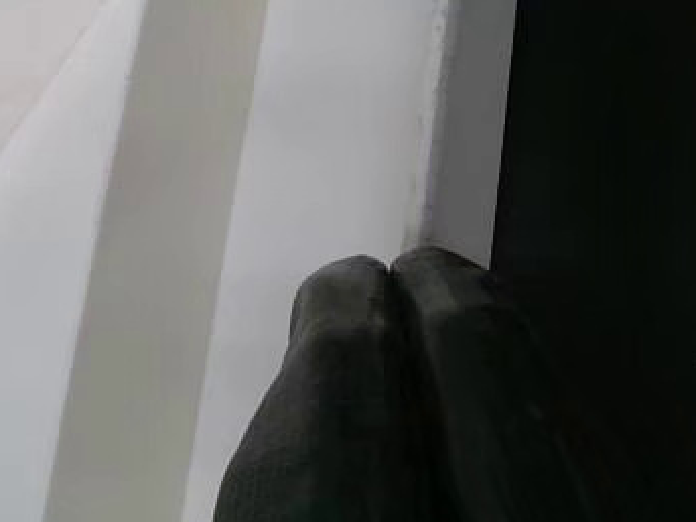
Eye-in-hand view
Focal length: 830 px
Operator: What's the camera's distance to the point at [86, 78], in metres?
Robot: 0.185 metres
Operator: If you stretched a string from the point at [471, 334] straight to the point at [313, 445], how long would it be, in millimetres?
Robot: 17 millimetres
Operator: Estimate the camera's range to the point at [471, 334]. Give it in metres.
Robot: 0.070 metres
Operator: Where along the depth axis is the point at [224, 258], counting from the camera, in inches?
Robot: 6.2 inches
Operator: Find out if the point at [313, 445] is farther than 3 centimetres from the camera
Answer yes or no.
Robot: yes
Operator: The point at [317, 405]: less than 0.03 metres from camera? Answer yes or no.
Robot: no
